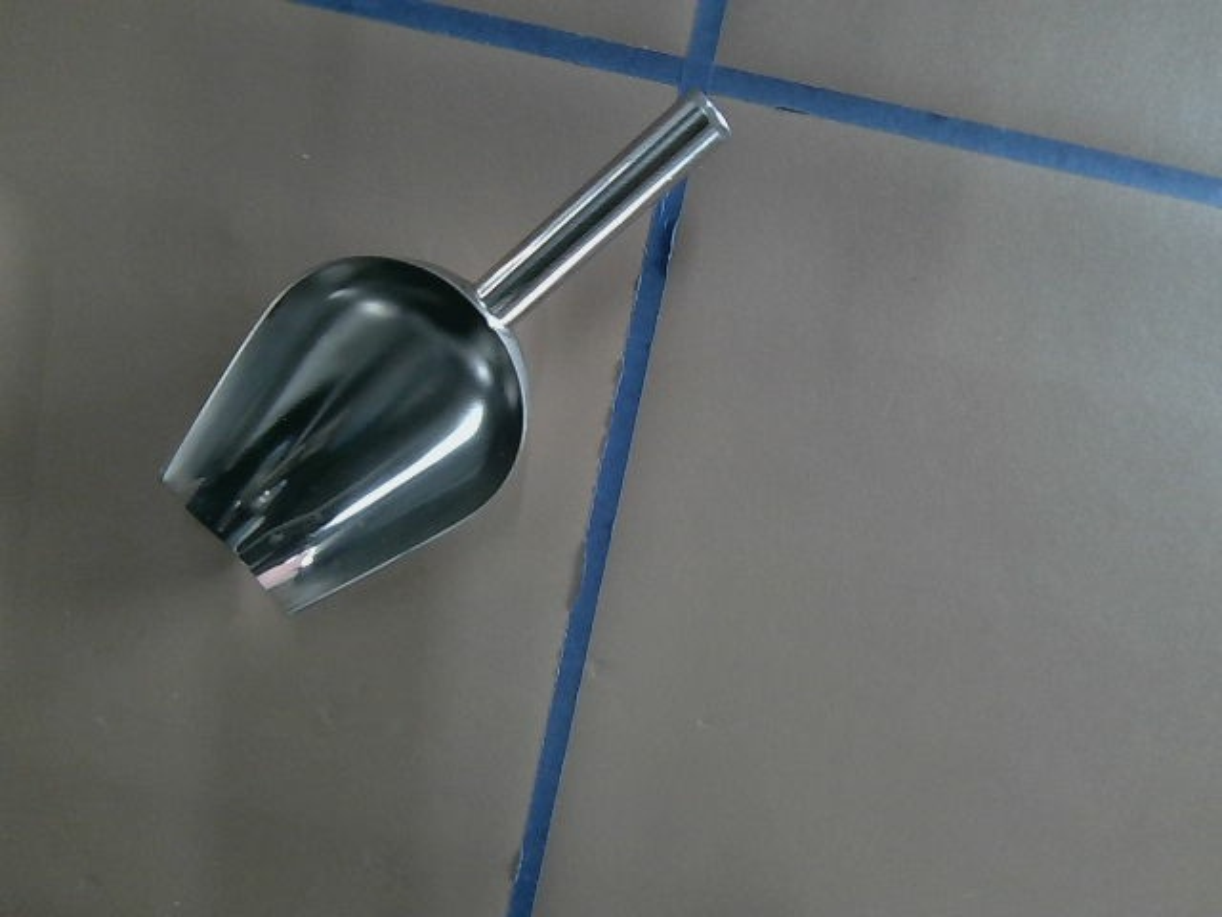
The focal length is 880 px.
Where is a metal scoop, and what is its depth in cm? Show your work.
Location: (363, 421)
Edge pixels: (232, 546), (695, 94)
Span in the image = √((695 − 232)² + (546 − 94)²) = 647 px
Physical span ≈ 23.2 cm
Distance from the camera = focal length × physical span / span in the image = 880 × 23.2 / 647 = 31.6 cm
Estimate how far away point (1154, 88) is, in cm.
31.9
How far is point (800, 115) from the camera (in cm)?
32.1
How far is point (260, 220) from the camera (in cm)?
32.7
